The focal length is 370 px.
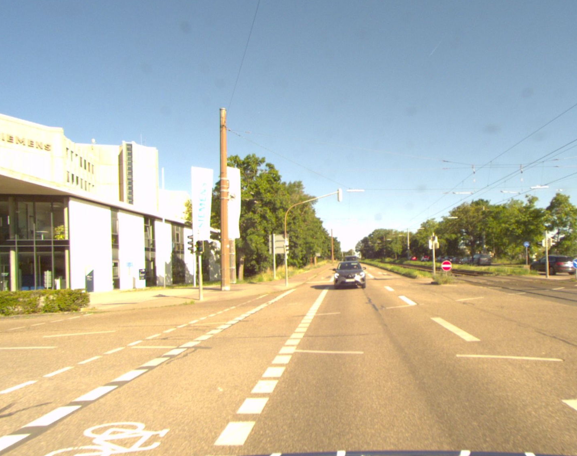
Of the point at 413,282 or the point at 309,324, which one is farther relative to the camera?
the point at 413,282

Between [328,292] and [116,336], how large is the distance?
1183 centimetres

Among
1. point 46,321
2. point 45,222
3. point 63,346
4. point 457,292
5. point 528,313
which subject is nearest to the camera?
point 63,346

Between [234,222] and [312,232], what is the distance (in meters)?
21.5

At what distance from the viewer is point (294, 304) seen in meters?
15.2

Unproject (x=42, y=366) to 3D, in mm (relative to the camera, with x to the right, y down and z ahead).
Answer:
(-4418, 2568, 7259)

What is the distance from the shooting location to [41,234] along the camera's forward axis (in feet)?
114

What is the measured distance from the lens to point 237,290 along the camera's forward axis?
924 inches

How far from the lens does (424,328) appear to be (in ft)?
28.4

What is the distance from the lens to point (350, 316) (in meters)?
10.8

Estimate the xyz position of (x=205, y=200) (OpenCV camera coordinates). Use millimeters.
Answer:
(-6561, -2151, 32263)

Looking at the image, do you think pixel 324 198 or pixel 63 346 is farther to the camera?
pixel 324 198

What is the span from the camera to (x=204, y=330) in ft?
33.1

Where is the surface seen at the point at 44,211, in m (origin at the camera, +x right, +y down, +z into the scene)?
(-20.52, -1.15, 35.60)

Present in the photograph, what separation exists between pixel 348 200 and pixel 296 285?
7863 mm

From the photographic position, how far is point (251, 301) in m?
17.4

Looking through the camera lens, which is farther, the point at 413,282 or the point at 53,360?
the point at 413,282

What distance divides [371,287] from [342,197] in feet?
23.8

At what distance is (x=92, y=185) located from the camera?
271 ft

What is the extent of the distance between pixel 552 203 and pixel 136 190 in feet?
256

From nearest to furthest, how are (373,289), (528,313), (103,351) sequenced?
(103,351), (528,313), (373,289)

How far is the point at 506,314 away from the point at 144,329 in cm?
1061

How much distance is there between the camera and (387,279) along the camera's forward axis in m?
29.1
